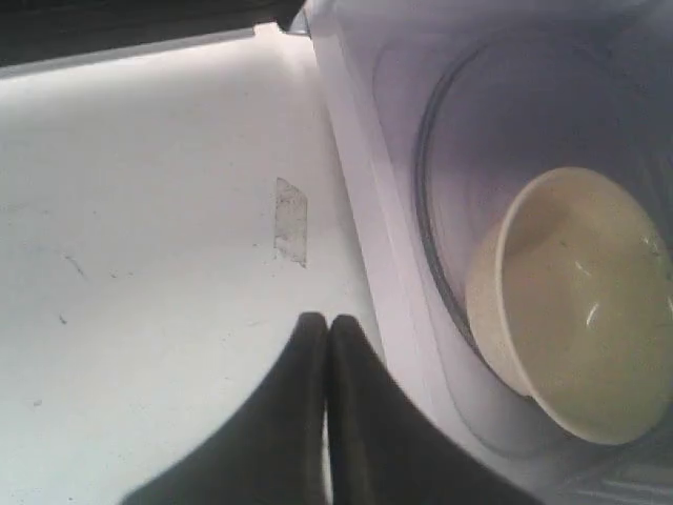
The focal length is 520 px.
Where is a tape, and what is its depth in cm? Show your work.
Location: (292, 219)
Endpoints: (275, 222), (306, 222)
Span in the image = 306 − 275 = 31 px
Actual span ≈ 1.9 cm
Depth = focal length × actual span / span in the image = 520 × 1.9 / 31 = 31.9 cm
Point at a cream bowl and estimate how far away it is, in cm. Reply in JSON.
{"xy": [579, 306], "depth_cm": 31.8}
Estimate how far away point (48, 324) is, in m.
0.233
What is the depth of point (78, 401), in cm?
22.8
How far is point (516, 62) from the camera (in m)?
0.376
